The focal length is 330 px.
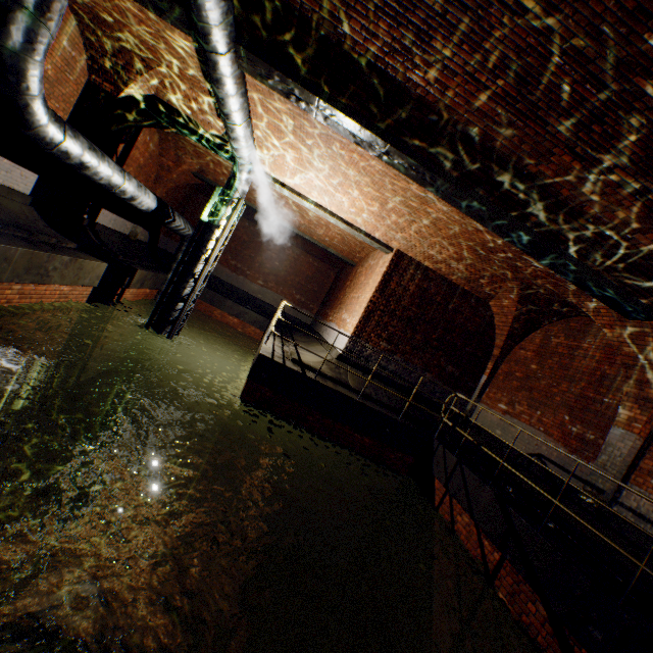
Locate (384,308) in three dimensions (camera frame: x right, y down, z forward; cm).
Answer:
(184, -57, 1044)

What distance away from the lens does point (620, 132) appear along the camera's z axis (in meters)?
3.62

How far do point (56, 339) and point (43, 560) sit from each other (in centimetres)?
494

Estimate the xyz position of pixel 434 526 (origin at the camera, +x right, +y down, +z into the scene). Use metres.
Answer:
(2.37, 4.41, 7.18)

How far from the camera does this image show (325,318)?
15.9 metres

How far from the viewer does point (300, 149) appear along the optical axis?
25.9ft

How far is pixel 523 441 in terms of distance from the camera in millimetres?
8781

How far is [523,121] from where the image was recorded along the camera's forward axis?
13.3ft

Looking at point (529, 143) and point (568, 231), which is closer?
point (529, 143)

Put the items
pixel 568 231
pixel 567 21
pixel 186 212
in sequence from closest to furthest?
1. pixel 567 21
2. pixel 568 231
3. pixel 186 212

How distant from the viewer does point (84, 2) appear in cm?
654

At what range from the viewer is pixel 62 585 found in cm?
588

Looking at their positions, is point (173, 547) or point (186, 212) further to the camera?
point (186, 212)

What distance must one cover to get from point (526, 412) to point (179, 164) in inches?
596

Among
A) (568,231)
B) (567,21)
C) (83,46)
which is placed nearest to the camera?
(567,21)

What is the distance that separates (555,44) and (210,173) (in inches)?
515

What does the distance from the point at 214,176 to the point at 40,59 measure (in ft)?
32.5

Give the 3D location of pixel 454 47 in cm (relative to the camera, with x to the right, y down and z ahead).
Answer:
(142, -310, 362)

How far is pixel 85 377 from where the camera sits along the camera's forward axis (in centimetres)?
1112

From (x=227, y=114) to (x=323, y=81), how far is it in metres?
2.53

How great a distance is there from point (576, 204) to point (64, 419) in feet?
42.7

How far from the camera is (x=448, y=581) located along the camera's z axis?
6.22 m

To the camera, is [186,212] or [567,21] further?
[186,212]
